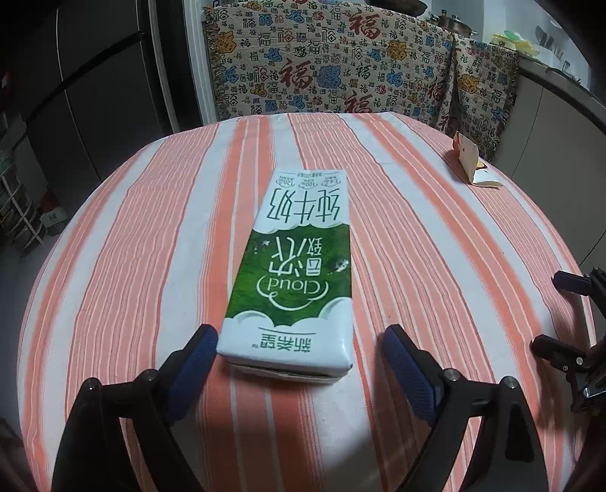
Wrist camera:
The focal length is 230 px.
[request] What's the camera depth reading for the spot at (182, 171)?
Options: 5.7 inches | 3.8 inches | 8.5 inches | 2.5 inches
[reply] 8.5 inches
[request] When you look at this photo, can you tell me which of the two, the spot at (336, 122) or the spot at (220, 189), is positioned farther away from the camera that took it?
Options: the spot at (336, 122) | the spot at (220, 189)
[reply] the spot at (336, 122)
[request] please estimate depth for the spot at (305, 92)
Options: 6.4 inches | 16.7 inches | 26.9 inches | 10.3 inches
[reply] 26.9 inches
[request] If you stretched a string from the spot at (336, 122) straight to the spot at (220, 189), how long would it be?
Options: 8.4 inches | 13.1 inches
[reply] 8.4 inches
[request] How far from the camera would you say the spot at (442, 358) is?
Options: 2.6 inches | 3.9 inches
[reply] 3.9 inches
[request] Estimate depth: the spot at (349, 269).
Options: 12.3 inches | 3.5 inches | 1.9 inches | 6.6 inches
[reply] 3.5 inches
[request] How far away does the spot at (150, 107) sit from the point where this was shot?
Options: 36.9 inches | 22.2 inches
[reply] 22.2 inches
